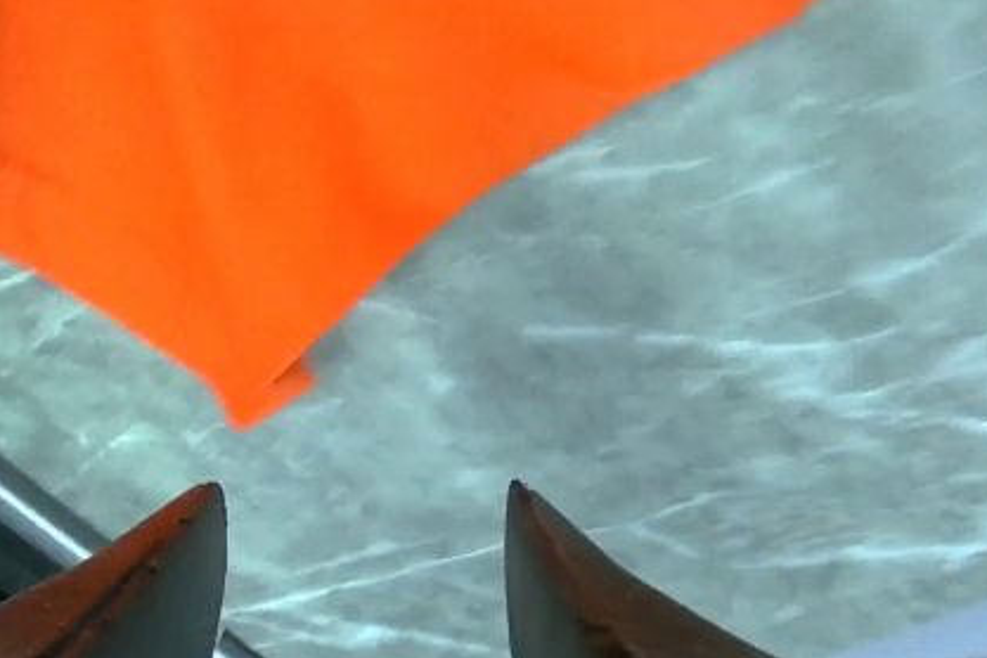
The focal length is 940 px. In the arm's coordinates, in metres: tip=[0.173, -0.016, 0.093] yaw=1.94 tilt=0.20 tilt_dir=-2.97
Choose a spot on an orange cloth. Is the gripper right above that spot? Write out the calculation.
Orange cloth: at (195, 69)
Where the gripper would land: (360, 247)
Offset right in the image ≈ -0.031 m
Offset up in the image ≈ 0.042 m
Image right, in the arm's axes = (cos(yaw), sin(yaw)) = (cos(1.94), sin(1.94)) = (-0.361, 0.933)
Image up, in the arm's axes = (-sin(yaw), cos(yaw)) = (-0.933, -0.361)
Move = offset right × image right + offset up × image up = -0.031 × (-0.361, 0.933) + 0.042 × (-0.933, -0.361) = (-0.028, -0.044) m
Goal = tip + move = (0.173, -0.016) + (-0.028, -0.044) = (0.145, -0.060) m
Length of the move = √((-0.028)² + (-0.044)²) = 0.052 m
Lined up (within 0.02 m)? 0.052 ≥ 0.02, so no
